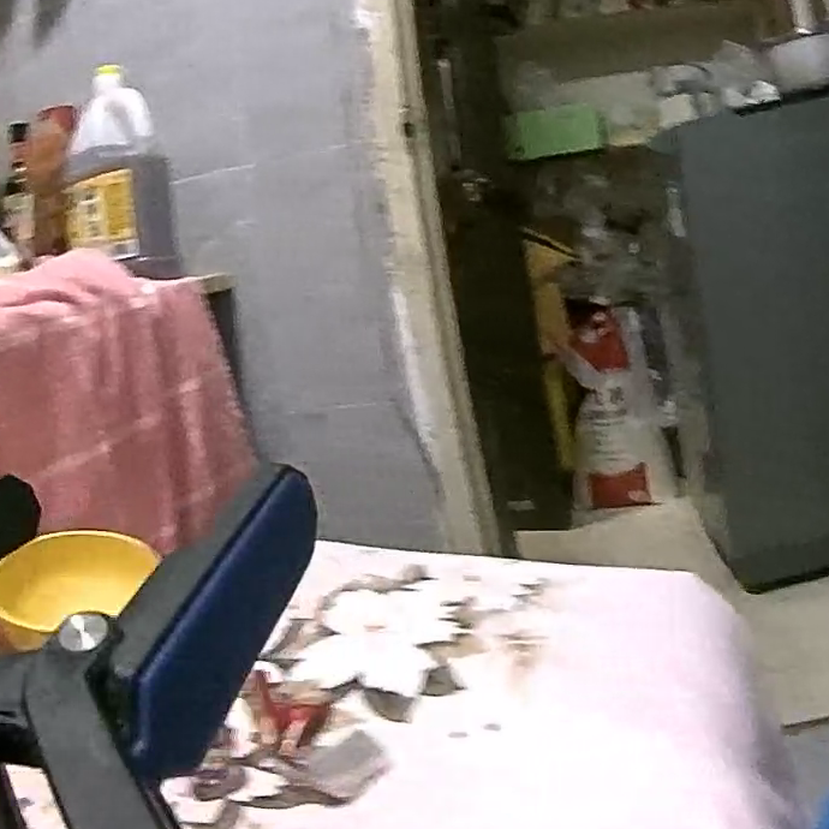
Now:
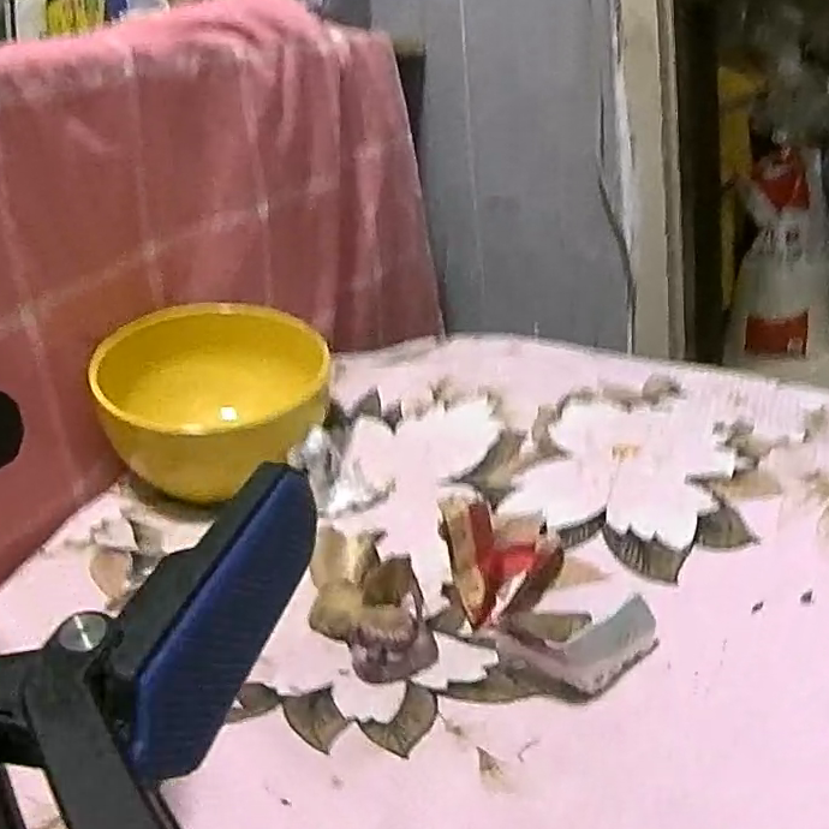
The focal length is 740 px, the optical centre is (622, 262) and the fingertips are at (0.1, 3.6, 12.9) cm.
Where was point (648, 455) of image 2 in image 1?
[392, 630]
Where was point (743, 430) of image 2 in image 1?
[465, 604]
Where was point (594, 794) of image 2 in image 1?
out of view
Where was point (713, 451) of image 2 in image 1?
[438, 622]
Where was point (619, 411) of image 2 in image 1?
[377, 596]
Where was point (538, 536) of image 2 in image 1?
[314, 694]
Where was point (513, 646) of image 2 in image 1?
[284, 767]
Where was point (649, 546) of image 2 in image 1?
[390, 697]
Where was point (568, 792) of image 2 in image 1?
out of view
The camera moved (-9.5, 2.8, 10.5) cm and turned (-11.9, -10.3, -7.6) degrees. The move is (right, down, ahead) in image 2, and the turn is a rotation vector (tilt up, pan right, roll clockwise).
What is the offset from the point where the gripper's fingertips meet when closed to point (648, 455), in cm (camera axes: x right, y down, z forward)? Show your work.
Same point in image 1: (392, 630)
Lens distortion: too large to triangulate
Depth ≈ 33.3 cm
Right of the camera ≈ 1.2 cm
Down from the camera ≈ 8.9 cm
From the fingertips = (right, down, depth) - fingertips = (1.2, 8.9, 33.3) - (0.1, 3.6, 12.9) = (1.1, 5.3, 20.4) cm
If I closed now, would that point be between the fingertips? no
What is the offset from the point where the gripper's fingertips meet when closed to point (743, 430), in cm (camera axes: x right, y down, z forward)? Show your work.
Same point in image 1: (465, 604)
Lens distortion: too large to triangulate
Depth ≈ 35.2 cm
Right of the camera ≈ 5.9 cm
Down from the camera ≈ 8.2 cm
From the fingertips = (right, down, depth) - fingertips = (5.9, 8.2, 35.2) - (0.1, 3.6, 12.9) = (5.8, 4.6, 22.3) cm
If I closed now, would that point be between the fingertips? no
